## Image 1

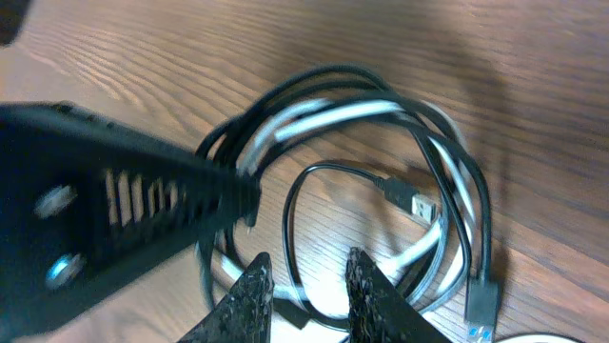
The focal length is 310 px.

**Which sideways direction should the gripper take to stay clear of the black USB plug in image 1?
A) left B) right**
A

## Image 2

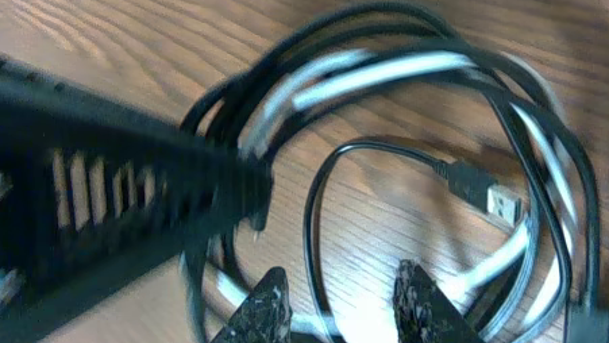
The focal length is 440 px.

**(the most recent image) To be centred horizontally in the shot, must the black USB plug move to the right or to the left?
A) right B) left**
B

